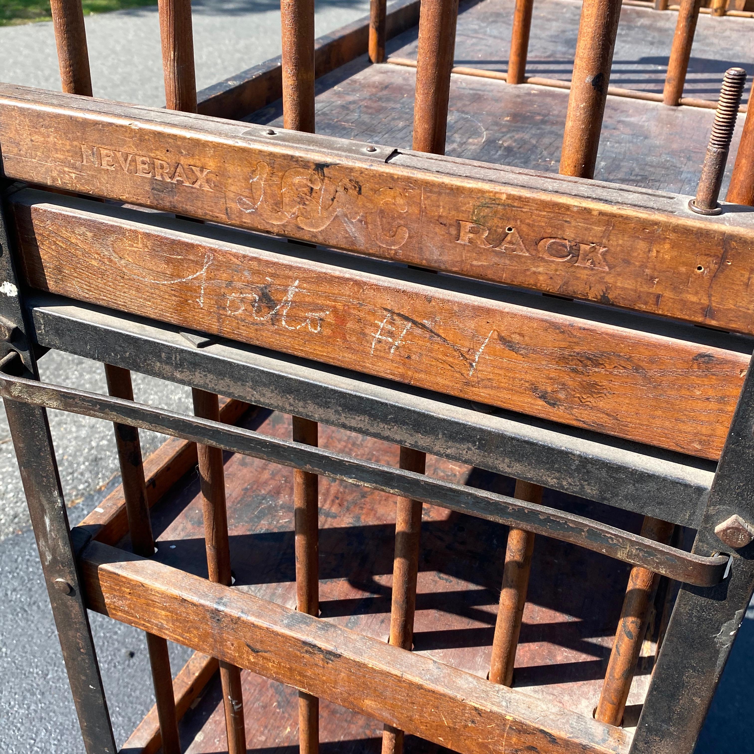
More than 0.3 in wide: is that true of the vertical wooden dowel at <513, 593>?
Yes.

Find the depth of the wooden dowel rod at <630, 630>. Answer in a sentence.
I'd say 36.8 in.

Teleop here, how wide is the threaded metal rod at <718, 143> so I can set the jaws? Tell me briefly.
0.5 in, roughly.

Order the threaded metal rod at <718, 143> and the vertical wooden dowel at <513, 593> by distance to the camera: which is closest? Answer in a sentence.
That's the threaded metal rod.

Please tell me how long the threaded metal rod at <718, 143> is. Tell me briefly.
Maybe 3.6 in.

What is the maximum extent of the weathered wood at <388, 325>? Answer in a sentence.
I'd put the weathered wood at <388, 325> at 20.1 in.

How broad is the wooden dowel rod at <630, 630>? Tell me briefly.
Probably around 0.8 in.

